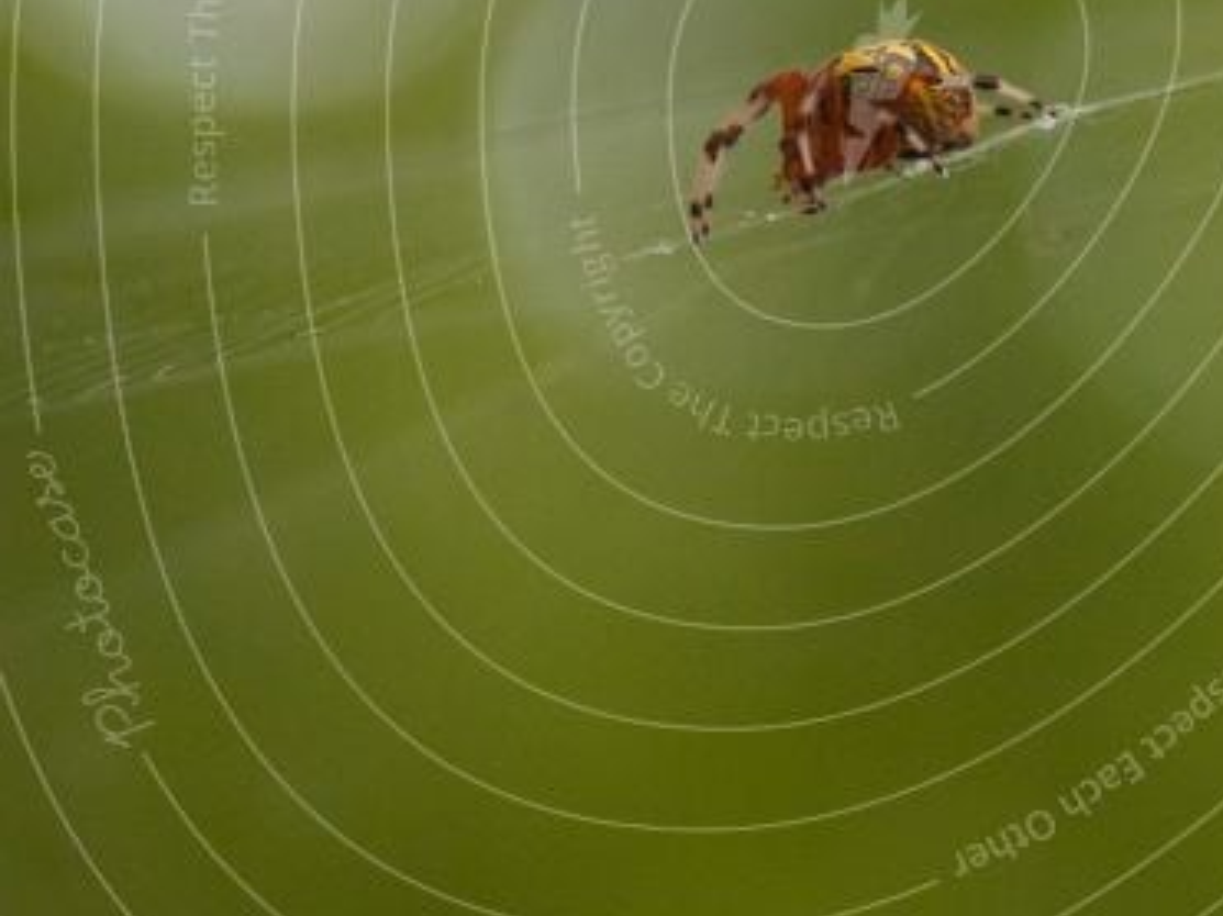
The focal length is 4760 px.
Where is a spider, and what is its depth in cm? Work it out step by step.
Position in the image: (862, 120)
Endpoints: (697, 166), (1053, 103)
Apparent size = √((1053 − 697)² + (166 − 103)²) = 362 px
Real size ≈ 2.2 cm
Distance from the camera = focal length × real size / apparent size = 4760 × 2.2 / 362 = 28.9 cm
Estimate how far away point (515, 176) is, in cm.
29.3
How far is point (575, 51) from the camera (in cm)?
29.3
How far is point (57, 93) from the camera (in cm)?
29.1
